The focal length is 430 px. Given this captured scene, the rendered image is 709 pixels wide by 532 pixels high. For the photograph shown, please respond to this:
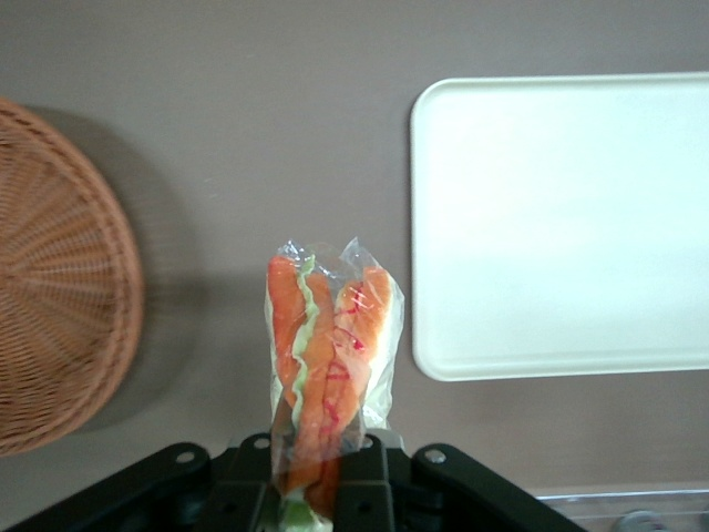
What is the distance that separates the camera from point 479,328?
40.1cm

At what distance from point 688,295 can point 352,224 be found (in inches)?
12.68

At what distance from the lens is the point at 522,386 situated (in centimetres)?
41.4

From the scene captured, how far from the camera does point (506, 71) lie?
366mm

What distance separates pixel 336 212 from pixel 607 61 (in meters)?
0.267

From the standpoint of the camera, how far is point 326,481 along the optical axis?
109 mm

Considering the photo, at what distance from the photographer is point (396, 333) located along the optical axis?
0.559 feet

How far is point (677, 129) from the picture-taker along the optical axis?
0.376m

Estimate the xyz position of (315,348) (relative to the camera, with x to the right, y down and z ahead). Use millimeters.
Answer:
(-14, 26, 144)

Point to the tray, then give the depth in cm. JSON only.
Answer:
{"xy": [561, 226], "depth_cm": 38.7}

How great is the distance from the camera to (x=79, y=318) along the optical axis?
37.5 cm

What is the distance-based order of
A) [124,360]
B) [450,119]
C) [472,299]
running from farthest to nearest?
[472,299]
[450,119]
[124,360]

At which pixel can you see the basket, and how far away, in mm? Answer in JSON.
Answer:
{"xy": [61, 278], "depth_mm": 369}

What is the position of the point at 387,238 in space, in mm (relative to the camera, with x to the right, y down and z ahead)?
(27, -30, 387)

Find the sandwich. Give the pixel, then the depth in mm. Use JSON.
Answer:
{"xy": [328, 371], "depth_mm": 135}

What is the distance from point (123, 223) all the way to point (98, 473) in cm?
26.2

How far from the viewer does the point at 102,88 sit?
0.359 m

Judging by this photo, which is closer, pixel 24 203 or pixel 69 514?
pixel 69 514

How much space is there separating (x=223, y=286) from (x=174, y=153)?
123 millimetres

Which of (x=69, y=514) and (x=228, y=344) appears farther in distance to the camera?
(x=228, y=344)
